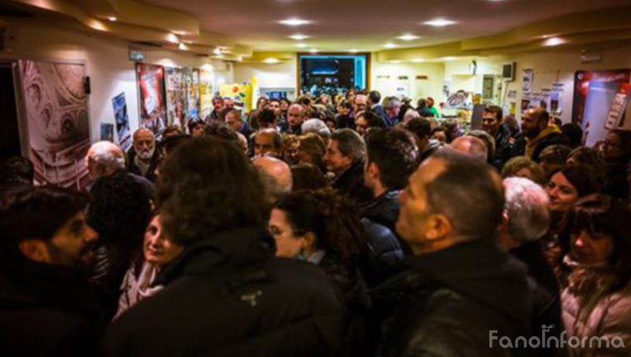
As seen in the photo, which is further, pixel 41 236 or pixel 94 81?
pixel 94 81

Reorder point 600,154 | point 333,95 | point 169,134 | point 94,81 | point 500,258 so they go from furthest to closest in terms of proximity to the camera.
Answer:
point 333,95 → point 94,81 → point 169,134 → point 600,154 → point 500,258

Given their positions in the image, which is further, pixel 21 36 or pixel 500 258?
pixel 21 36

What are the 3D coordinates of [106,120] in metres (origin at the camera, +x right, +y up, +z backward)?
(-2.87, 0.79, -6.93)

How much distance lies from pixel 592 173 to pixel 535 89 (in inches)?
338

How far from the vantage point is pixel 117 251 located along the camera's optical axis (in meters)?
2.39

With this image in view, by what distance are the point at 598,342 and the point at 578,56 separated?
347 inches

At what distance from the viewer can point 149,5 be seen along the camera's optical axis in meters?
6.54

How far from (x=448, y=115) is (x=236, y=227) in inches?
572

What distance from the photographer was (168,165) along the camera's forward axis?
4.39 ft

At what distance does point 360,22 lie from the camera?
861 centimetres

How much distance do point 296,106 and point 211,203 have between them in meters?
5.88

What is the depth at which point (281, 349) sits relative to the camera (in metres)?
1.28

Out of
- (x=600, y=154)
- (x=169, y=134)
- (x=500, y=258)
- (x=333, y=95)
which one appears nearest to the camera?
(x=500, y=258)

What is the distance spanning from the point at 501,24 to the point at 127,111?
6477 millimetres

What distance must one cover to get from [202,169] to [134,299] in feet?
3.42

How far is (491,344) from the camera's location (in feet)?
4.22

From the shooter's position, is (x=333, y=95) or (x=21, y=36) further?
(x=333, y=95)

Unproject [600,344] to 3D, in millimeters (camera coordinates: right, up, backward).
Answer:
(1145, -668, -2023)

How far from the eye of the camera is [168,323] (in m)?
1.17

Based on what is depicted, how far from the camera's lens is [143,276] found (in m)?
2.15

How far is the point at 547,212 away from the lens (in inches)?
82.7

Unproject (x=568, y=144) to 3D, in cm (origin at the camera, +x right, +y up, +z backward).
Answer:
(279, 37, -556)
